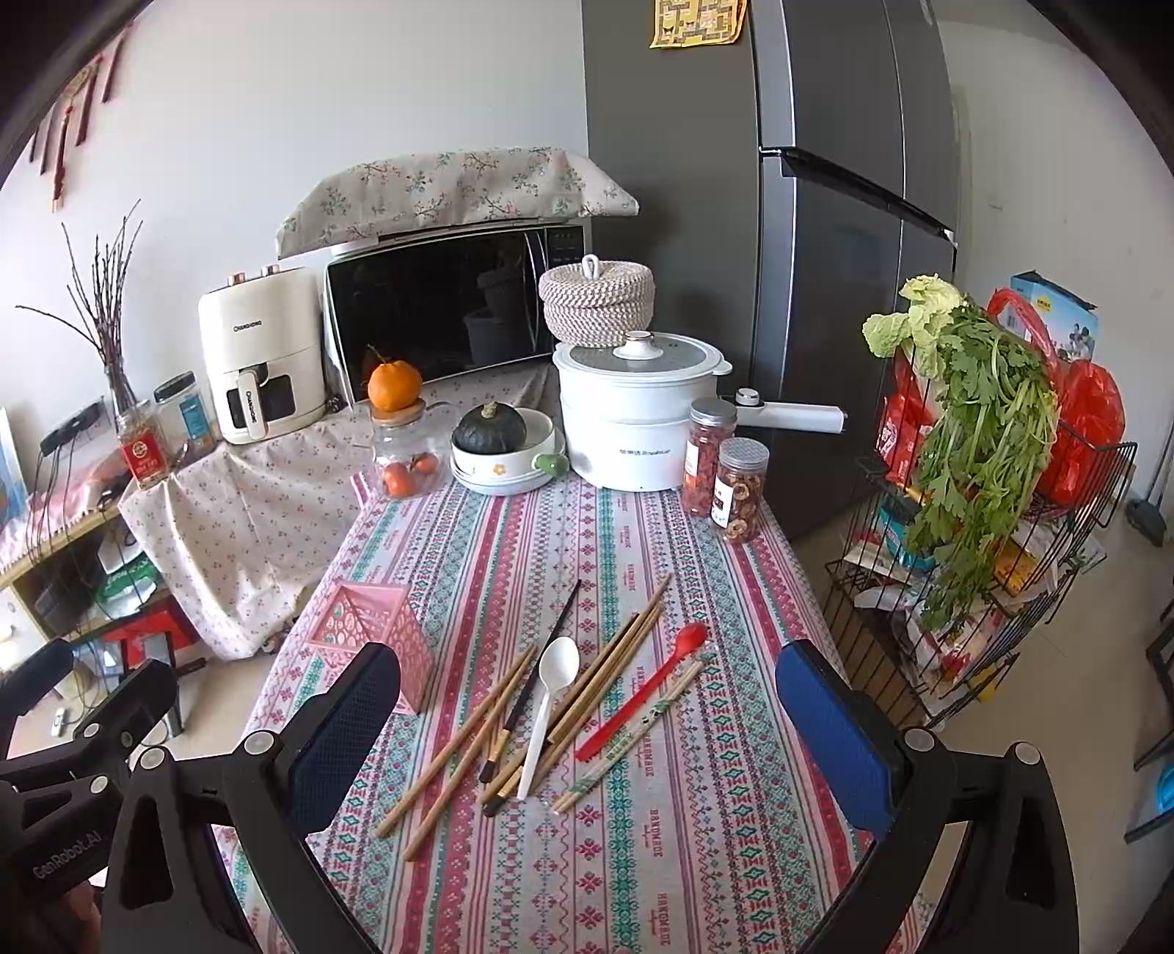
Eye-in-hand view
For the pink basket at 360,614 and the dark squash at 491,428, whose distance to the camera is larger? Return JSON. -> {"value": "dark squash"}
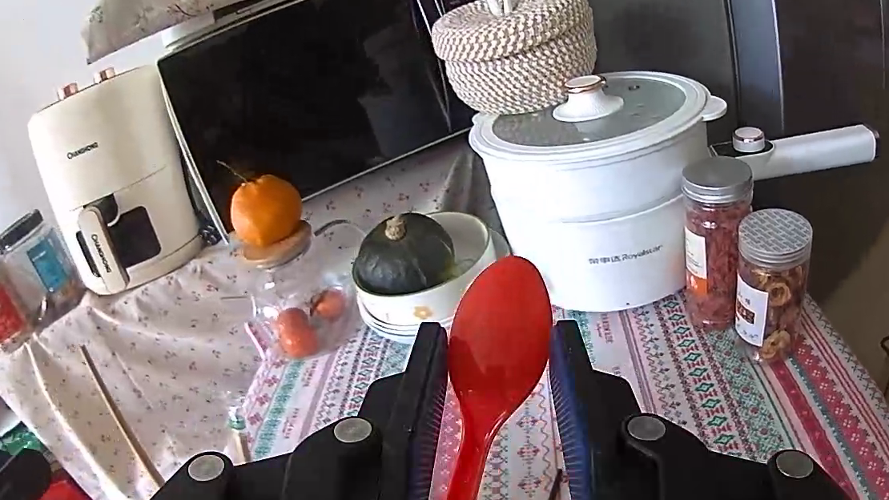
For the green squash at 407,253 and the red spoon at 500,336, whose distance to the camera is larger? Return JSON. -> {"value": "green squash"}
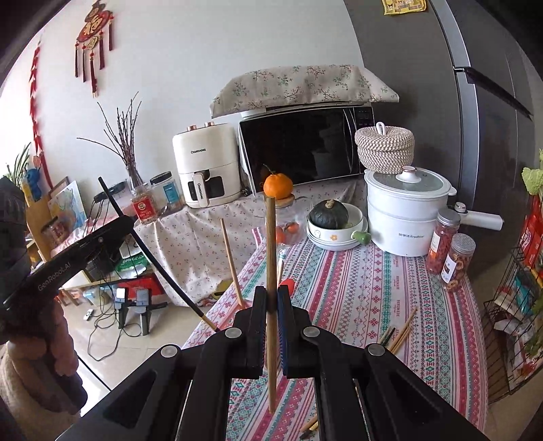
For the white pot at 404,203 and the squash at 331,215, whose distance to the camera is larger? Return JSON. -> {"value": "squash"}
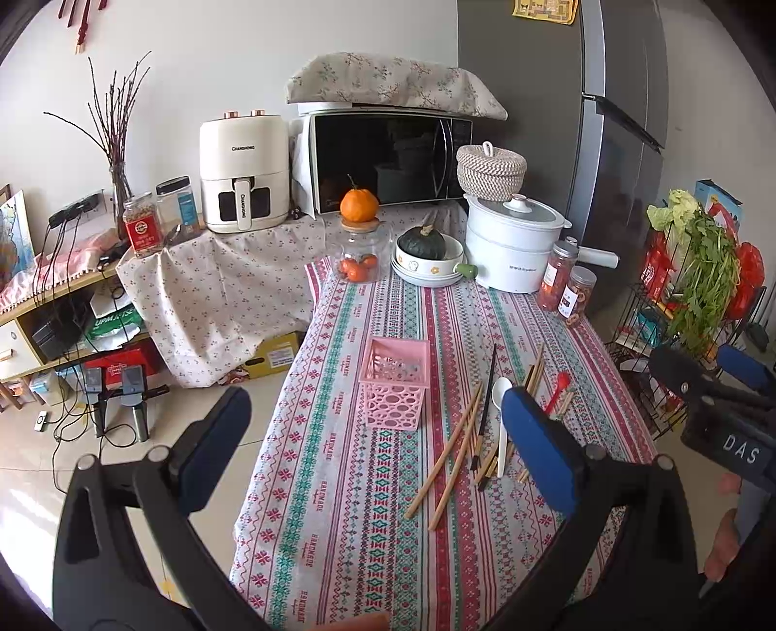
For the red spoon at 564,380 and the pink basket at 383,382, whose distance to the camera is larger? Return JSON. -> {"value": "red spoon"}
